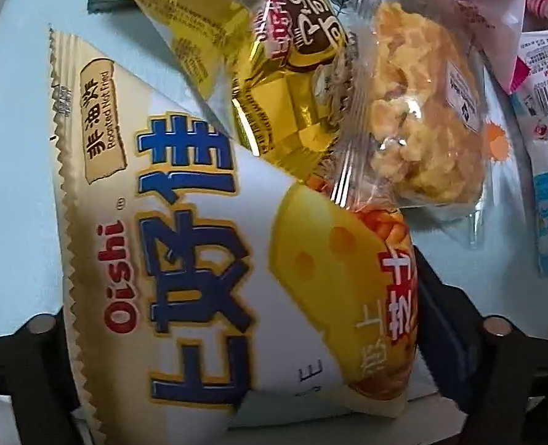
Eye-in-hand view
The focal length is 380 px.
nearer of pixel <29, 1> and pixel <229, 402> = pixel <229, 402>
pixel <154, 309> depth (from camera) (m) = 0.06
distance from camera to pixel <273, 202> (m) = 0.07
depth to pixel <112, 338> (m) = 0.06
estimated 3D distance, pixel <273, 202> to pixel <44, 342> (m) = 0.06
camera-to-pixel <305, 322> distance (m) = 0.07
